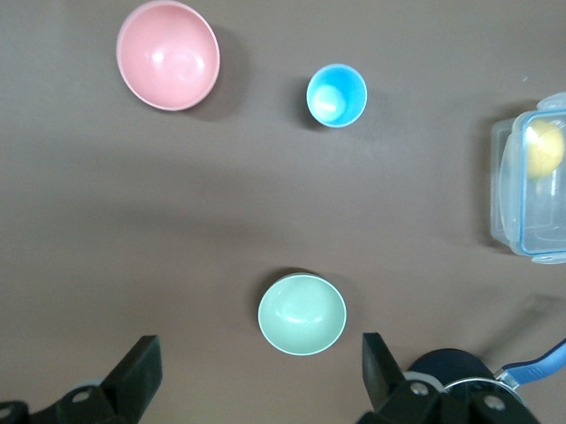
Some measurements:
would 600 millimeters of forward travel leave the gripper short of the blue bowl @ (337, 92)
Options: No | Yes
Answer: No
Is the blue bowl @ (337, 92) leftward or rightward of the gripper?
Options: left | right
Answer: right
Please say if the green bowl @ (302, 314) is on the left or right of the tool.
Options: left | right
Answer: right
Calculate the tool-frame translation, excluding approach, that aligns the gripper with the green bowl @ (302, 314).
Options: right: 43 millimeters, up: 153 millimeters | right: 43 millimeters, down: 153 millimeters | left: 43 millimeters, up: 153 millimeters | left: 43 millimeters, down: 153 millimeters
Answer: right: 43 millimeters, down: 153 millimeters
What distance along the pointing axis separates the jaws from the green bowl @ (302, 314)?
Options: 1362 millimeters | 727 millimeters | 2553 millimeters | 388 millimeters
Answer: 388 millimeters
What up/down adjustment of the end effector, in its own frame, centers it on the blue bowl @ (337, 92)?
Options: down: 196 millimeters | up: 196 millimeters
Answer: up: 196 millimeters
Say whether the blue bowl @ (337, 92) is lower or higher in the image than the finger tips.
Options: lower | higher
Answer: higher
